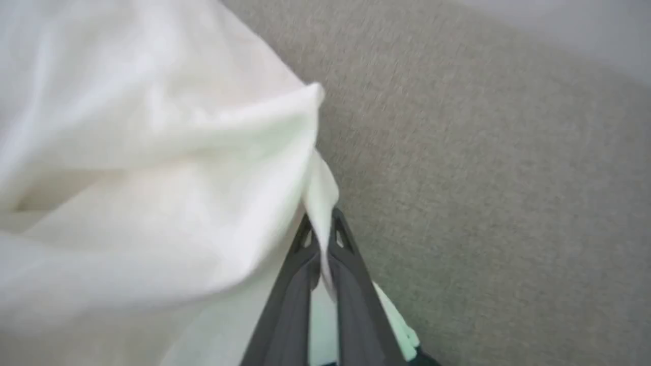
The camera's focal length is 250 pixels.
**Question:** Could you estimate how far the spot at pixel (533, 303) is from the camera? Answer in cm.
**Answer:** The spot at pixel (533, 303) is at a depth of 16 cm.

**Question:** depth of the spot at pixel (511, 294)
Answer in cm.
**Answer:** From where the picture was taken, the spot at pixel (511, 294) is about 16 cm away.

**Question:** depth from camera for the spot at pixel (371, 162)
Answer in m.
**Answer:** Seen from the camera, the spot at pixel (371, 162) lies at a depth of 0.18 m.

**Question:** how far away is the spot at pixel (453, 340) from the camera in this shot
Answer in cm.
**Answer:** The estimated depth of the spot at pixel (453, 340) from the camera is 15 cm.

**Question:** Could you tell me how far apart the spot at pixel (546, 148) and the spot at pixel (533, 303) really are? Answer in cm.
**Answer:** The 3D distance between the spot at pixel (546, 148) and the spot at pixel (533, 303) comes to 12 cm.

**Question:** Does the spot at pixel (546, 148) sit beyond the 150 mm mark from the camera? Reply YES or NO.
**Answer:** YES

